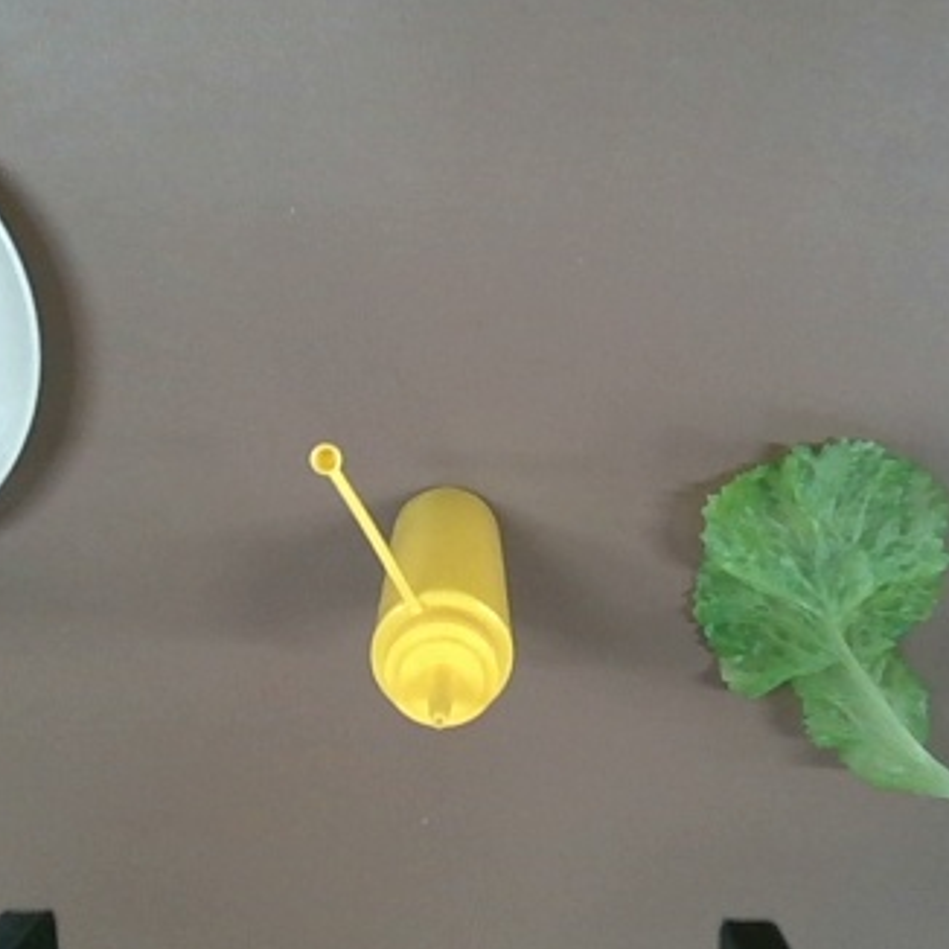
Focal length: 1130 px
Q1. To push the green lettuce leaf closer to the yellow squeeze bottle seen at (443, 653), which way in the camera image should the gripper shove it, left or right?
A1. left

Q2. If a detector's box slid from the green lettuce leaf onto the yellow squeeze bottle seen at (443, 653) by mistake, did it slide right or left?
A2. left

